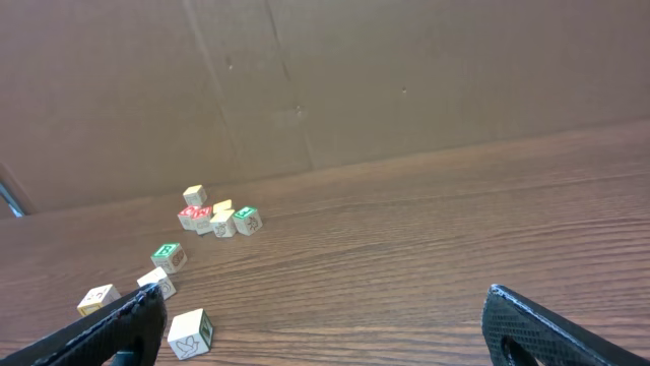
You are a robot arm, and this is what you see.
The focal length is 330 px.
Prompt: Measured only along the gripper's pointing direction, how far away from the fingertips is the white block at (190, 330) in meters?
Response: About 0.15 metres.

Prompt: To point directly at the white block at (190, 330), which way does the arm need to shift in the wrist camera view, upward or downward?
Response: Down.

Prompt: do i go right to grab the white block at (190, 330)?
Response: No.

